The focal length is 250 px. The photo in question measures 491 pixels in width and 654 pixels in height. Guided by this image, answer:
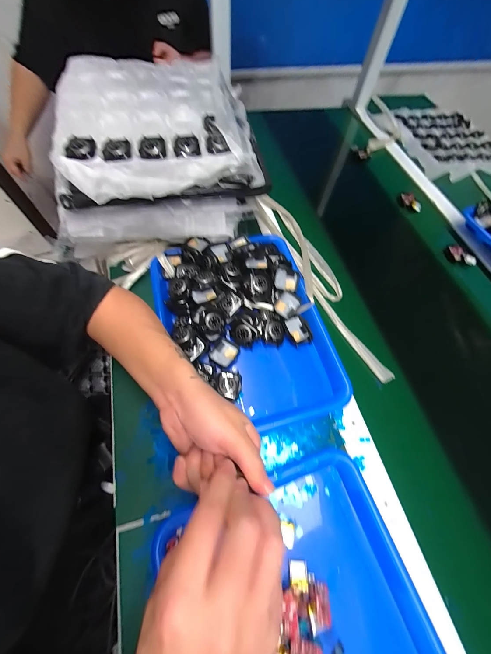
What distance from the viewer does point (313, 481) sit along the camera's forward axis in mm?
320

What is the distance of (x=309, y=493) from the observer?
0.316 meters

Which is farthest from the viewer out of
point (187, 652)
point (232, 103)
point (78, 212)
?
point (232, 103)

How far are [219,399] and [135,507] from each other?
0.204 meters

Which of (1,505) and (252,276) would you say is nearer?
(1,505)

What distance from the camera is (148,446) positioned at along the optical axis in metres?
0.335

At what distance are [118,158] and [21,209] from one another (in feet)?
3.665

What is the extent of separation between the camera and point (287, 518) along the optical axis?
11.97 inches

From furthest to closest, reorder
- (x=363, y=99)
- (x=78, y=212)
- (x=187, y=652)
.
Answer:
(x=363, y=99) > (x=78, y=212) > (x=187, y=652)

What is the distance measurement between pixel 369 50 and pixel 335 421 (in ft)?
2.929

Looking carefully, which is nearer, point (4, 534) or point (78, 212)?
point (4, 534)

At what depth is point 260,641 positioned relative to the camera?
0.141m

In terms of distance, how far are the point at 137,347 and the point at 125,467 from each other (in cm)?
17.1

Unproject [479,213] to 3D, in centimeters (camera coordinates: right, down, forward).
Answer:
(49.4, -24.0, 52.1)

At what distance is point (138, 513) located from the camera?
30.7 cm

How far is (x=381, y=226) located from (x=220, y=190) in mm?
416

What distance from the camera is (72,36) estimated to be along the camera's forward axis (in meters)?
0.735

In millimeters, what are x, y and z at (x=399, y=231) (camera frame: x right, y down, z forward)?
(354, -221, 572)

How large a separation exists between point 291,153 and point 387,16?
0.334m

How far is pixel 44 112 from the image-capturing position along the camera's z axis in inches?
38.90

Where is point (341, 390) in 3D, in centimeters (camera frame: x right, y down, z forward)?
(13.7, 9.0, 35.8)

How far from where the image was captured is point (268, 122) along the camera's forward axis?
0.758 meters

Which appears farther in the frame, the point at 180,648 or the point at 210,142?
the point at 210,142
